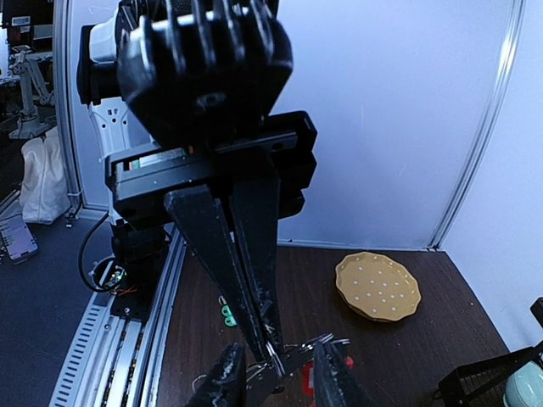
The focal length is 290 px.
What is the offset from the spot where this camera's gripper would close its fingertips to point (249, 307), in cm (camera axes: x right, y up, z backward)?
(-1.2, 1.3, -1.6)

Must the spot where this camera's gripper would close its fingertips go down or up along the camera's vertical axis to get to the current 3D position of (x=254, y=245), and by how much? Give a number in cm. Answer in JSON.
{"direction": "up", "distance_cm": 3.7}

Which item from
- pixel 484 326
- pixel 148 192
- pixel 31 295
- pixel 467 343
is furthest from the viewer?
pixel 484 326

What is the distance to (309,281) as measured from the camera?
22.56 inches

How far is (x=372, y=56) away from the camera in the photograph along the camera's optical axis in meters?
0.519

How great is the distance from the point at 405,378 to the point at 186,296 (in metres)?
0.416

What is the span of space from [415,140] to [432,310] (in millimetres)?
394

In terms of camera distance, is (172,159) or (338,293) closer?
(172,159)

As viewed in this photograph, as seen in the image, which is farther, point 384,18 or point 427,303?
point 427,303

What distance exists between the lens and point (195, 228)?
108mm

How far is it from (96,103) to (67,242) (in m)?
0.357

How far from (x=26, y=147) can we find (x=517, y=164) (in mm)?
1179

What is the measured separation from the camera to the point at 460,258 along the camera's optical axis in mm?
681

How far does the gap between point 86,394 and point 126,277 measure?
22.5cm

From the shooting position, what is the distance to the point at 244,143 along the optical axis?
0.409 feet

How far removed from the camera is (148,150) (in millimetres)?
117

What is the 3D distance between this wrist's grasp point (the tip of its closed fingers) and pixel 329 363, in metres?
0.024

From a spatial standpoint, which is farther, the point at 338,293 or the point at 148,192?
the point at 338,293

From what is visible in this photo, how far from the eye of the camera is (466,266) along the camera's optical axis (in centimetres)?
65.1

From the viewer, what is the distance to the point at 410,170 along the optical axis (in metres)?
0.663

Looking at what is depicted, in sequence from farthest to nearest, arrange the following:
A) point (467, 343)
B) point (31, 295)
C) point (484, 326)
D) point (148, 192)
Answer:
point (484, 326), point (467, 343), point (31, 295), point (148, 192)

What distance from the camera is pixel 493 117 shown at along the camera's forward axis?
0.576m

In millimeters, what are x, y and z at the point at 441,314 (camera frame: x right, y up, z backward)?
(363, -247, -525)

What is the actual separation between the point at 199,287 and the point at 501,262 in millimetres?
684

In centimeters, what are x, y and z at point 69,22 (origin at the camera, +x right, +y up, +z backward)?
(-43.0, 37.3, -41.2)

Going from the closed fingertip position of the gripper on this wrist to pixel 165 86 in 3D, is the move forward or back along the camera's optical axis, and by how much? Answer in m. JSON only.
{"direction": "back", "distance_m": 0.044}

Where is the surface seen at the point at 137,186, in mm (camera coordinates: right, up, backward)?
(-56, 6, -108)
